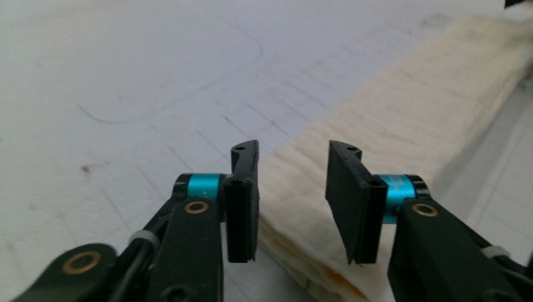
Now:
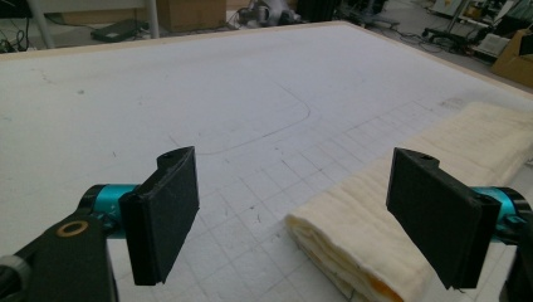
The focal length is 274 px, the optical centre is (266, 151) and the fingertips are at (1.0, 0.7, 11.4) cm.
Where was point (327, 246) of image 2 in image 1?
[271, 229]
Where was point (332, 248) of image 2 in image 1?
[277, 233]
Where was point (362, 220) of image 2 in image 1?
[319, 188]
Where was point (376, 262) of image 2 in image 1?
[332, 249]
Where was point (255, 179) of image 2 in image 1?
[190, 146]
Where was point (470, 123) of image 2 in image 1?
[455, 46]
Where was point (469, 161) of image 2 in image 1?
[452, 95]
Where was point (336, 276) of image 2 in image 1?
[286, 263]
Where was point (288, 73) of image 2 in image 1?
[236, 5]
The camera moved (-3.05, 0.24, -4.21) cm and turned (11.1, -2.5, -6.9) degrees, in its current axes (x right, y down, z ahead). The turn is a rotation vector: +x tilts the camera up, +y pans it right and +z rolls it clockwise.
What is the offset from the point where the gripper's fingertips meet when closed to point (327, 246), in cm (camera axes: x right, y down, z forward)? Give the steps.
Match in image 1: (271, 229)
Lens distortion: small
With the camera's turn undone = (271, 229) rotated by (-11.1, 2.5, 6.9) degrees = (270, 291)
Shift in x = 270 - 327 = -57 px
Pixels from centre = 270 - 266 = 4 px
Depth = (focal length * move right - pixels from centre * move ahead) / shift = (274 * (-3.05) - 4 * (-4.21)) / (-57) = (-835.7 - (-16.84)) / (-57) = -818.86 / (-57) = 14.4 cm
Right of the camera = (x - centre x) * depth / focal length = (327 - 266) * 14.4 / 274 = 3.2 cm
Down from the camera = (y - centre y) * depth / focal length = (246 - 151) * 14.4 / 274 = 5.0 cm
From the fingertips = (right, down, depth) - fingertips = (3.2, 5.0, 14.4) - (1.0, 0.7, 11.4) = (2.2, 4.3, 3.0) cm
Between the fingers? no
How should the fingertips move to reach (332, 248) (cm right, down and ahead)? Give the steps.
Match in image 1: (277, 233)
Lens distortion: small
With the camera's turn undone = (277, 233) rotated by (-11.1, 2.5, 6.9) degrees = (276, 297)
Shift in x = 276 - 332 = -56 px
Pixels from centre = 276 - 266 = 10 px
Depth = (focal length * move right - pixels from centre * move ahead) / shift = (274 * (-3.05) - 10 * (-4.21)) / (-56) = (-835.7 - (-42.1)) / (-56) = -793.6 / (-56) = 14.2 cm
Right of the camera = (x - centre x) * depth / focal length = (332 - 266) * 14.2 / 274 = 3.4 cm
Down from the camera = (y - centre y) * depth / focal length = (248 - 151) * 14.2 / 274 = 5.0 cm
From the fingertips = (right, down, depth) - fingertips = (3.4, 5.0, 14.2) - (1.0, 0.7, 11.4) = (2.4, 4.3, 2.8) cm
Between the fingers? no
